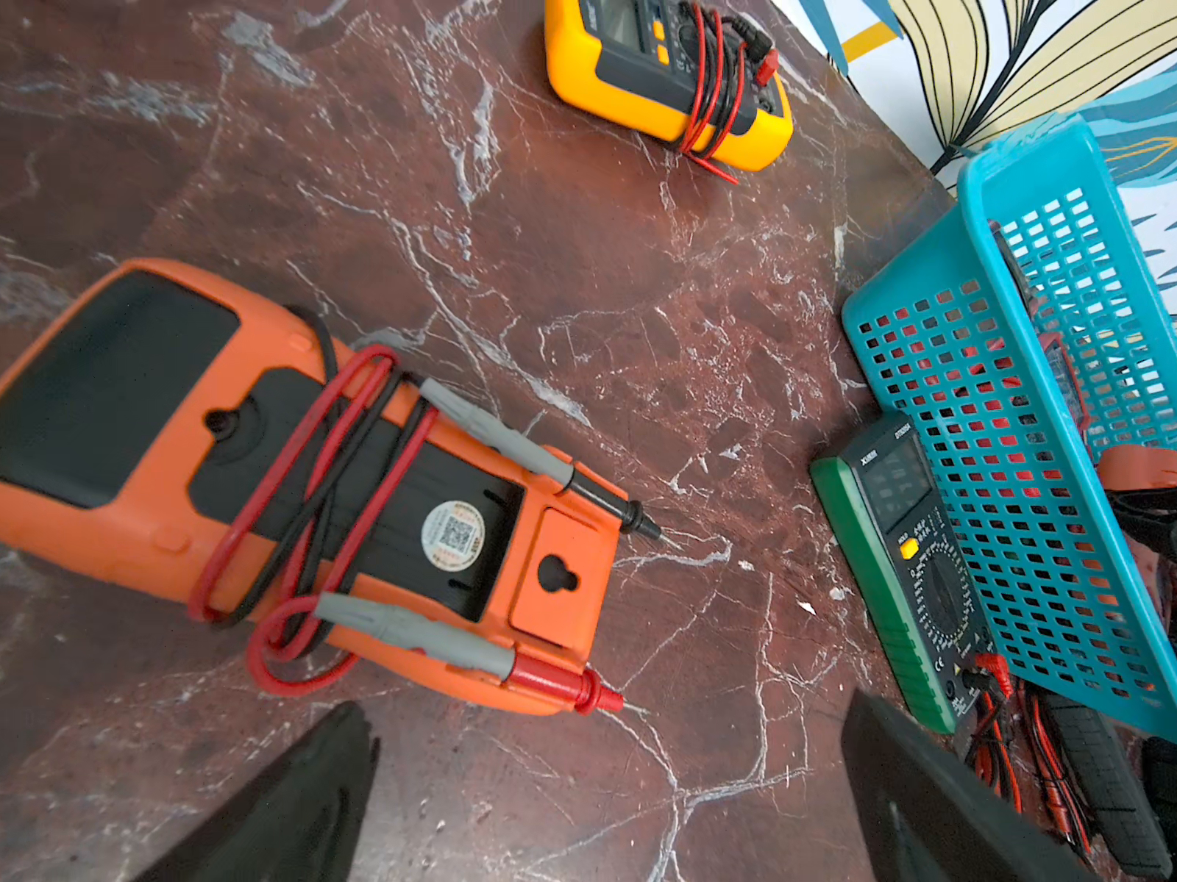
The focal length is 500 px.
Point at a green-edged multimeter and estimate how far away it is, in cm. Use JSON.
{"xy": [878, 491], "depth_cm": 29.2}
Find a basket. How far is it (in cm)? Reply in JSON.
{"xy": [947, 347], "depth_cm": 28.6}
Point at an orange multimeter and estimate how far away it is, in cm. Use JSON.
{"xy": [113, 451], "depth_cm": 11.5}
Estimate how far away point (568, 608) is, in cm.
17.0
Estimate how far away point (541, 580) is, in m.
0.170
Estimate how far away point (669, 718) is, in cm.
22.4
